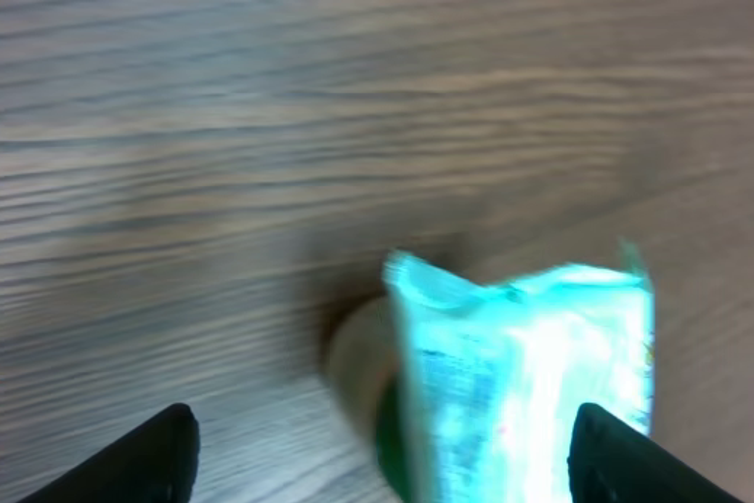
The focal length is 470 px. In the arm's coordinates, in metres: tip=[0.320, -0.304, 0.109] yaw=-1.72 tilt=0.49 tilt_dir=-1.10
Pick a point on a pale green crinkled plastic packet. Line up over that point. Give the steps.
Pale green crinkled plastic packet: pixel (526, 346)
Where the gripper would land: (266, 295)
Offset right in the picture ≈ 0.043 m
Offset up in the picture ≈ 0.010 m (measured parallel to the ground, though from here the point appears below the landing spot)
Picture right, in the arm's axes = (cos(yaw), sin(yaw)) = (cos(-1.72), sin(-1.72)) = (-0.149, -0.989)
Picture up, in the arm's axes = (-sin(yaw), cos(yaw)) = (0.989, -0.149)
Move = offset right × picture right + offset up × picture up = 0.043 × (-0.149, -0.989) + 0.010 × (0.989, -0.149) = (0.003, -0.044) m
New position = tip + move = (0.320, -0.304) + (0.003, -0.044) = (0.323, -0.348) m
Distance to move = √(0.003² + (-0.044)²) = 0.044 m
Lined up already (within 0.02 m)? 0.044 ≥ 0.02, so no
